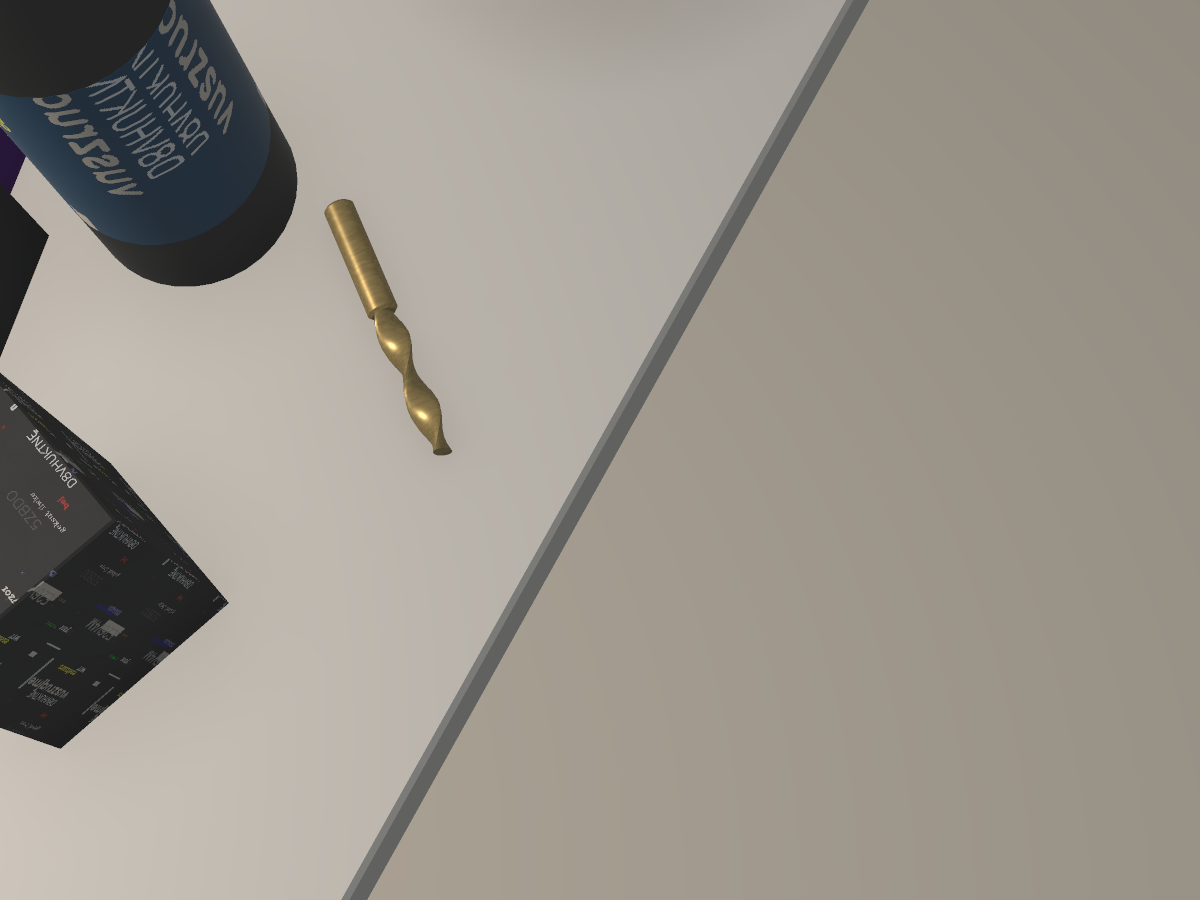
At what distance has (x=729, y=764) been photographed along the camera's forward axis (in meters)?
1.279

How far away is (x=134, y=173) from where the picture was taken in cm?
59.0

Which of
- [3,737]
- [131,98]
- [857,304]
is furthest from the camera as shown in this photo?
[857,304]

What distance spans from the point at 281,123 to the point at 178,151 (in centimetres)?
10.9

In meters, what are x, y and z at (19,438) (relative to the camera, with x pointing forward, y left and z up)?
(0.541, 0.166, 0.003)

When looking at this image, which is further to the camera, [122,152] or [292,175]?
[292,175]

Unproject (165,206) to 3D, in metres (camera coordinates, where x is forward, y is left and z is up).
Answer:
(0.616, 0.141, 0.079)

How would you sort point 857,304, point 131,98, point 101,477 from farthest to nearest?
point 857,304 > point 101,477 > point 131,98

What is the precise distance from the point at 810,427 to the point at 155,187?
79.5cm

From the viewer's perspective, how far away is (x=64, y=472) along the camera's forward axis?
53.7cm

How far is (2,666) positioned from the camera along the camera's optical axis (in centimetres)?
55.3

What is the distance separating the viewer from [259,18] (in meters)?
0.708

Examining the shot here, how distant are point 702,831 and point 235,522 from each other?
68.4 cm

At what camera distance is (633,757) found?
4.218 ft

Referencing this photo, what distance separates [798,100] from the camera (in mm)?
686

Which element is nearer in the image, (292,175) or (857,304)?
(292,175)

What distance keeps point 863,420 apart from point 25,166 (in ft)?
2.484

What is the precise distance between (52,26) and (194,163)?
10.1 cm

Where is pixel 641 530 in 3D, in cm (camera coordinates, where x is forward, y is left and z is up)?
(132.9, -2.9, -5.6)

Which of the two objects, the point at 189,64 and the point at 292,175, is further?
the point at 292,175

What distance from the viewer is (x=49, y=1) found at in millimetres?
498

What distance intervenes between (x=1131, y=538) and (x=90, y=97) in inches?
36.51

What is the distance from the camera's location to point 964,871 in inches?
49.13
